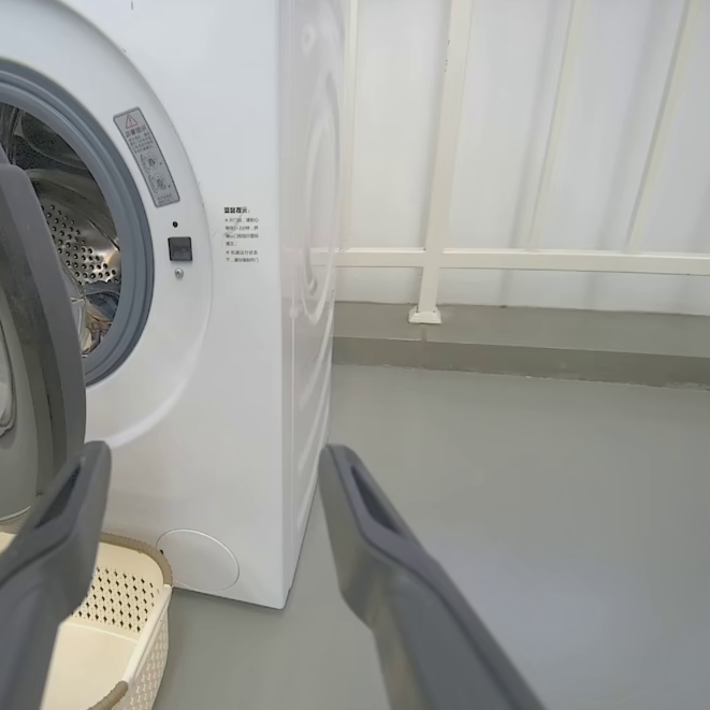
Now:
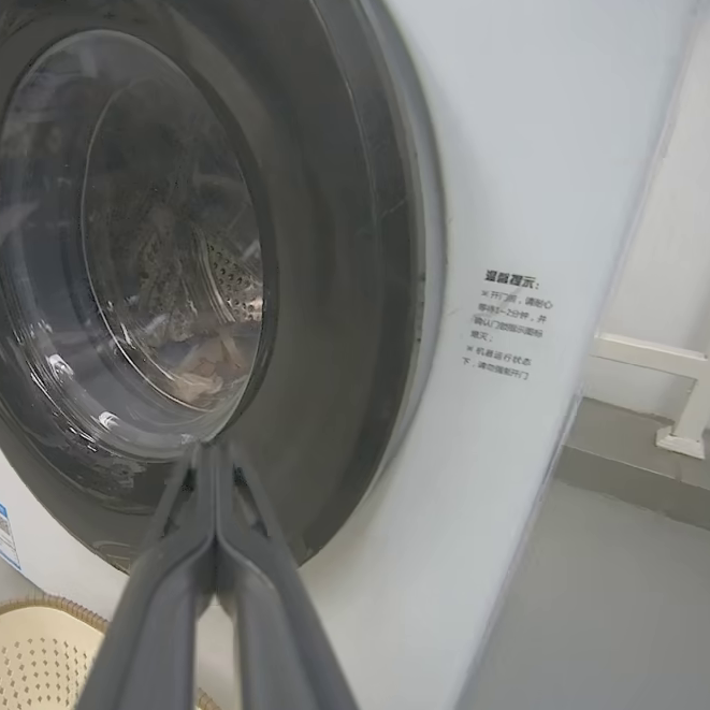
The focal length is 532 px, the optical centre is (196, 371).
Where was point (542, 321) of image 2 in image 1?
[256, 228]
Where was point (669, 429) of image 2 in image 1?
[415, 308]
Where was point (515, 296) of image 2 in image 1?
[240, 219]
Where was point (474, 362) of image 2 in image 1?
[231, 259]
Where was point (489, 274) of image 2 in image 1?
[225, 209]
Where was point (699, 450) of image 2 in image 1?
[437, 318]
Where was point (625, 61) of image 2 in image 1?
[257, 94]
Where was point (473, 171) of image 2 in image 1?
[205, 155]
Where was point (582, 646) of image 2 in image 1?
[380, 461]
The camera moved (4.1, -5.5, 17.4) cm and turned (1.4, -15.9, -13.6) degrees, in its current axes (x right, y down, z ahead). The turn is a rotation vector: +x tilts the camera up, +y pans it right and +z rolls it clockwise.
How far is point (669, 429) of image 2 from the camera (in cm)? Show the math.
Match in image 1: (415, 308)
Lens distortion: too large to triangulate
Depth by eye ≈ 88.4 cm
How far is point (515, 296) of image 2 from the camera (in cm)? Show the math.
Match in image 1: (240, 219)
Lens distortion: small
Corrected for the turn = (240, 219) rotated by (-1.4, 15.9, 13.6) degrees = (431, 256)
Parallax in x = 431 − 515 = -84 px
Pixels from centre = 431 − 196 = 235 px
Depth = (focal length × move right − pixels from centre × move ahead) / parallax = (532 × 4.1 − 235 × 17.4) / (-84) = (2181.2 − 4089) / (-84) = -1907.8 / (-84) = 22.7 cm
